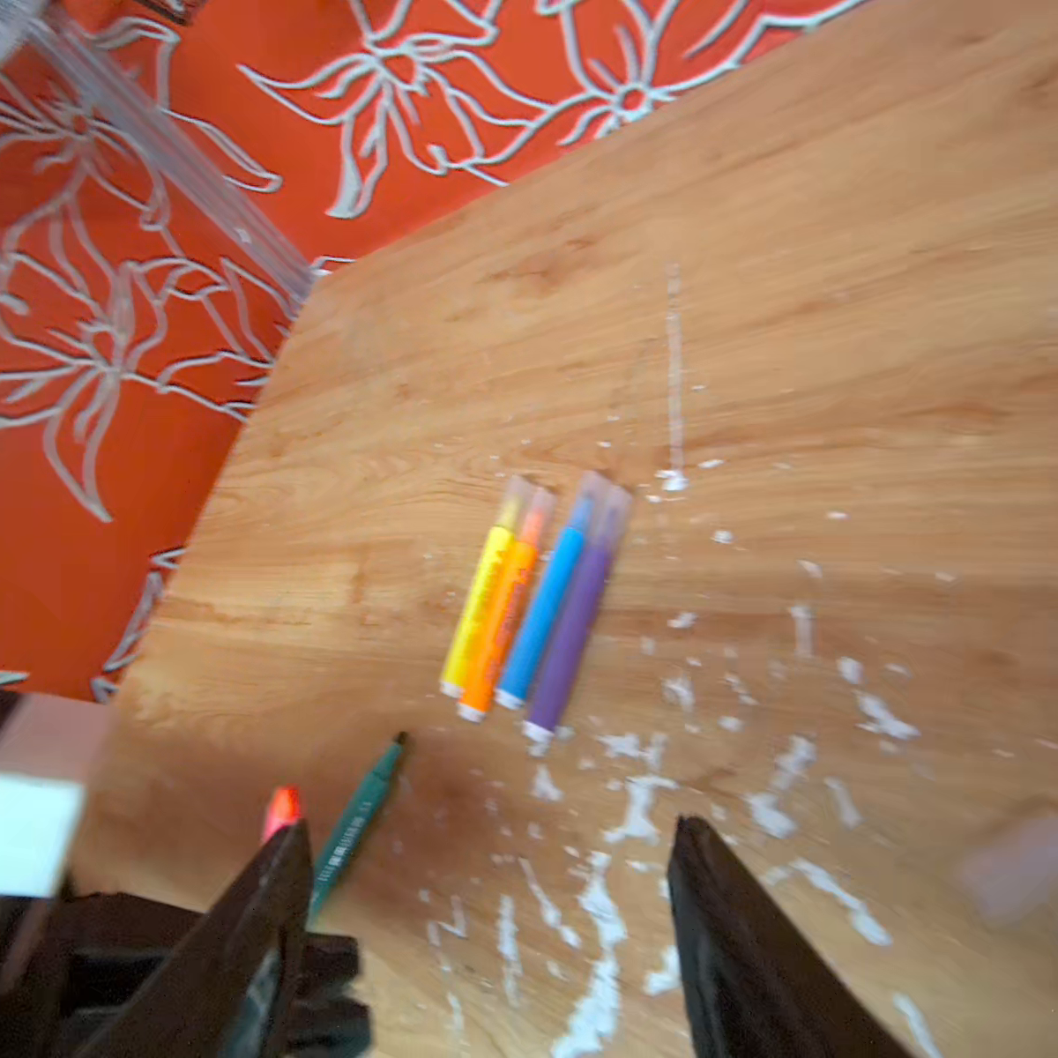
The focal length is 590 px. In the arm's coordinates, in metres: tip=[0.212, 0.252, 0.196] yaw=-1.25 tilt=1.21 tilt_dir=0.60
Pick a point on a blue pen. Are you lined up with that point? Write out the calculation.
Blue pen: at (568, 548)
Going straight down, the gripper lands at: (791, 926)
Gap right in the image: about -0.066 m
Gap up in the image: about 0.169 m
Image right, in the arm's axes = (cos(yaw), sin(yaw)) = (cos(-1.25), sin(-1.25)) = (0.315, -0.949)
Image up, in the arm's axes = (-sin(yaw), cos(yaw)) = (0.949, 0.315)
Move = gap right * image right + gap up * image up = -0.066 * (0.315, -0.949) + 0.169 * (0.949, 0.315) = (0.140, 0.116) m
Goal = tip + move = (0.212, 0.252) + (0.140, 0.116) = (0.352, 0.368) m
Distance to move = sqrt(0.140^2 + 0.116^2) = 0.182 m
Lined up (within 0.02 m)? 0.182 >= 0.02, so no
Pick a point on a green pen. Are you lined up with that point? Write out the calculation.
Green pen: at (374, 787)
Going straight down, the gripper lands at: (791, 926)
Gap right in the image: about -0.202 m
Gap up in the image: about 0.070 m
Image right, in the arm's axes = (cos(yaw), sin(yaw)) = (cos(-1.25), sin(-1.25)) = (0.315, -0.949)
Image up, in the arm's axes = (-sin(yaw), cos(yaw)) = (0.949, 0.315)
Move = gap right * image right + gap up * image up = -0.202 * (0.315, -0.949) + 0.070 * (0.949, 0.315) = (0.003, 0.214) m
Goal = tip + move = (0.212, 0.252) + (0.003, 0.214) = (0.215, 0.466) m
Distance to move = sqrt(0.003^2 + 0.214^2) = 0.214 m
Lined up (within 0.02 m)? 0.214 >= 0.02, so no
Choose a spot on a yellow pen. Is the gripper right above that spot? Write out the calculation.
Yellow pen: at (468, 637)
Going straight down, the gripper lands at: (791, 926)
Gap right in the image: about -0.134 m
Gap up in the image: about 0.137 m
Image right, in the arm's axes = (cos(yaw), sin(yaw)) = (cos(-1.25), sin(-1.25)) = (0.315, -0.949)
Image up, in the arm's axes = (-sin(yaw), cos(yaw)) = (0.949, 0.315)
Move = gap right * image right + gap up * image up = -0.134 * (0.315, -0.949) + 0.137 * (0.949, 0.315) = (0.088, 0.170) m
Goal = tip + move = (0.212, 0.252) + (0.088, 0.170) = (0.300, 0.422) m
Distance to move = sqrt(0.088^2 + 0.170^2) = 0.191 m
Lined up (within 0.02 m)? 0.191 >= 0.02, so no
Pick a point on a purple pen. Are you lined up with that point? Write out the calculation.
Purple pen: at (562, 663)
Going straight down, the gripper lands at: (791, 926)
Gap right in the image: about -0.076 m
Gap up in the image: about 0.107 m
Image right, in the arm's axes = (cos(yaw), sin(yaw)) = (cos(-1.25), sin(-1.25)) = (0.315, -0.949)
Image up, in the arm's axes = (-sin(yaw), cos(yaw)) = (0.949, 0.315)
Move = gap right * image right + gap up * image up = -0.076 * (0.315, -0.949) + 0.107 * (0.949, 0.315) = (0.078, 0.106) m
Goal = tip + move = (0.212, 0.252) + (0.078, 0.106) = (0.290, 0.358) m
Distance to move = sqrt(0.078^2 + 0.106^2) = 0.132 m
Lined up (within 0.02 m)? 0.132 >= 0.02, so no
